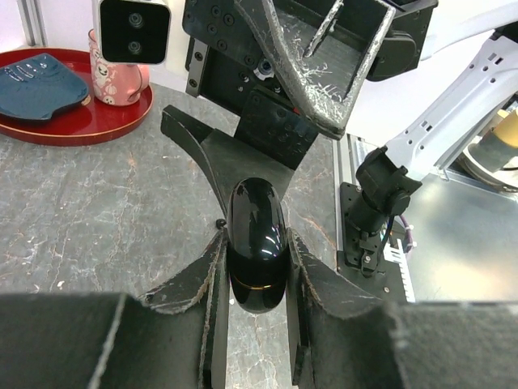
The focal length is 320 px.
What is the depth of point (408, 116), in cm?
75.4
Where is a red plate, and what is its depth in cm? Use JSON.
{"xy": [98, 121], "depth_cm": 57.0}
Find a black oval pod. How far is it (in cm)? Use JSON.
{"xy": [257, 253], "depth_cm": 11.0}
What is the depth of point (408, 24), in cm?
25.0
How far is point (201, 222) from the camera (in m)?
0.486
